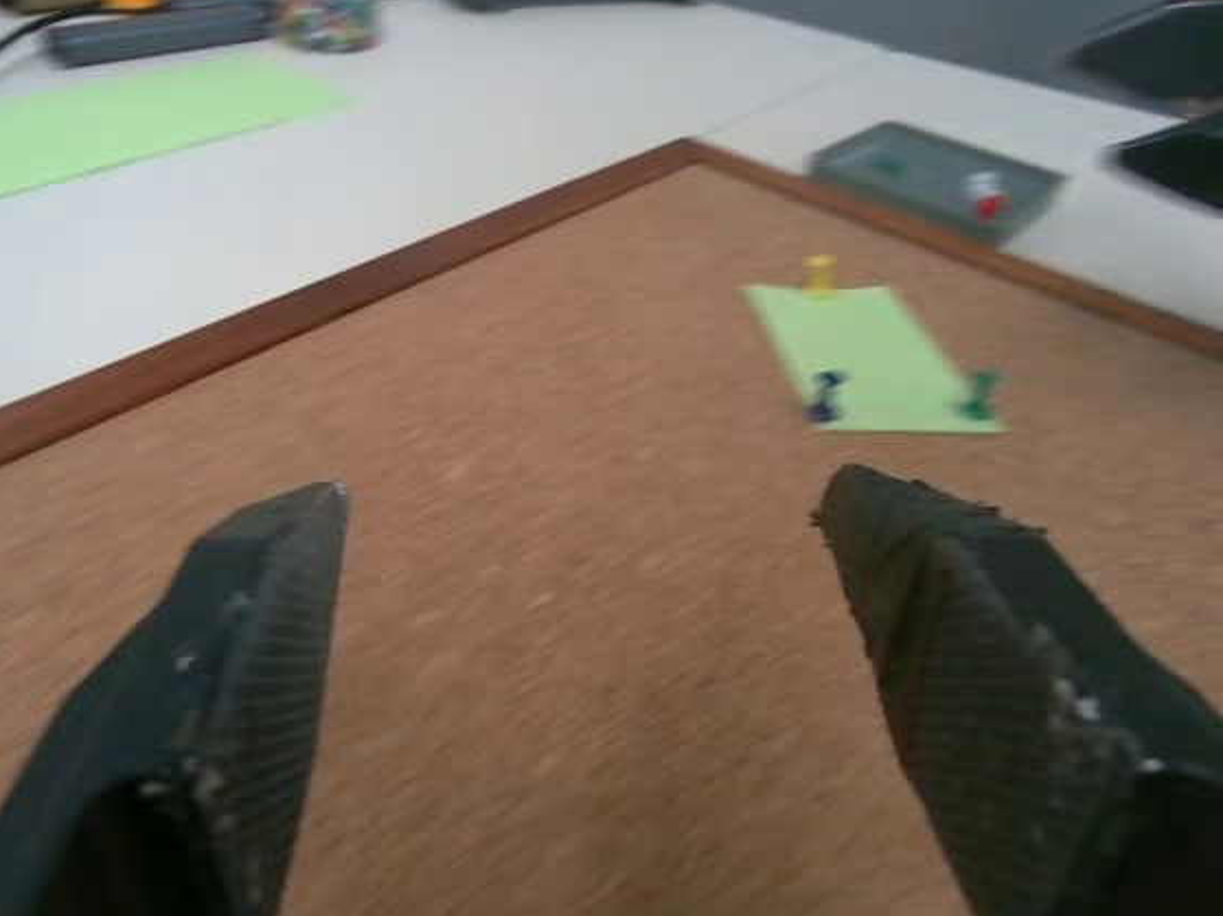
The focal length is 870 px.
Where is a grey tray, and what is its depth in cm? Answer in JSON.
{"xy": [899, 165], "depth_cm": 40.8}
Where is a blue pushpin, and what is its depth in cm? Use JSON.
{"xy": [820, 413], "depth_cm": 23.1}
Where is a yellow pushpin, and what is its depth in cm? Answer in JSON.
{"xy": [820, 285], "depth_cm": 29.1}
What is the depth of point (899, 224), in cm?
33.3
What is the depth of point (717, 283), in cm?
28.6
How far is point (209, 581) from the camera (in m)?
0.07
